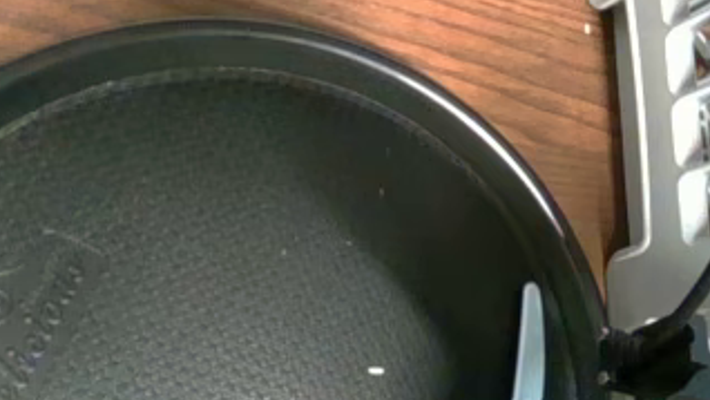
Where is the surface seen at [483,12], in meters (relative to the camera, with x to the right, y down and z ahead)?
(0.073, -0.105, 0.407)

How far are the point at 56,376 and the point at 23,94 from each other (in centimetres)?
11.2

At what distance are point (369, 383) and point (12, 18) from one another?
217 mm

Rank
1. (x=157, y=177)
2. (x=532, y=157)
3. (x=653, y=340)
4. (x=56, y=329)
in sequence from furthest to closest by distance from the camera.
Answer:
(x=532, y=157), (x=157, y=177), (x=56, y=329), (x=653, y=340)

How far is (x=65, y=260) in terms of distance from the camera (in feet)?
0.984

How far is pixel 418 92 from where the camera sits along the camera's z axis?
366mm

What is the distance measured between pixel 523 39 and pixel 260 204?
18.7cm

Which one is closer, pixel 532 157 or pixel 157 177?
pixel 157 177

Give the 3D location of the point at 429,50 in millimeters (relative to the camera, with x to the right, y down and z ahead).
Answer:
(41, -80, 389)

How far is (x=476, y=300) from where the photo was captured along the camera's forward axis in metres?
0.362

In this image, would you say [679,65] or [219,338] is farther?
[679,65]

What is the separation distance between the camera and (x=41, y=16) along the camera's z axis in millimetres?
321

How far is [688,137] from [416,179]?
0.467 ft

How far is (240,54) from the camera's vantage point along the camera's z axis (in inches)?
13.23

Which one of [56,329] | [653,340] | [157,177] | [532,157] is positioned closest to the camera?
[653,340]

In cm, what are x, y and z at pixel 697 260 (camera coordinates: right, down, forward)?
(16.9, 3.0, 34.1)

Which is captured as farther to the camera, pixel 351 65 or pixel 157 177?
pixel 351 65

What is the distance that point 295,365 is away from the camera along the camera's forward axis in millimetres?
323

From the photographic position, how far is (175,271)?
0.314 meters

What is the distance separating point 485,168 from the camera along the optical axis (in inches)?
14.79

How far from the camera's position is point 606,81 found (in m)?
0.431

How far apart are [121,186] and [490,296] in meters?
0.181

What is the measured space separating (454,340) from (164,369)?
0.445ft
